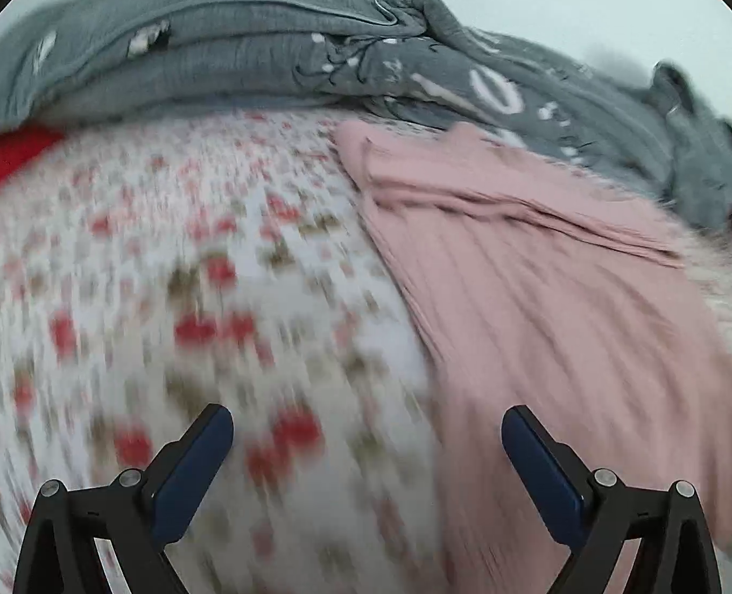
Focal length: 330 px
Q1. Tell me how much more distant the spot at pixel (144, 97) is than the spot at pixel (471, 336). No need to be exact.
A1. 20 centimetres

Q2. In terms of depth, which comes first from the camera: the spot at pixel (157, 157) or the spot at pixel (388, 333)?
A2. The spot at pixel (388, 333)

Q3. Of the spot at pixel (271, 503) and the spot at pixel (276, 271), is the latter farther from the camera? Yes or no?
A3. Yes

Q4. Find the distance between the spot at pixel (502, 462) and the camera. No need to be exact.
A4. 11 centimetres

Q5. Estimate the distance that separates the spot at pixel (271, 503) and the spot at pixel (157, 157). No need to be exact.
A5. 35 centimetres

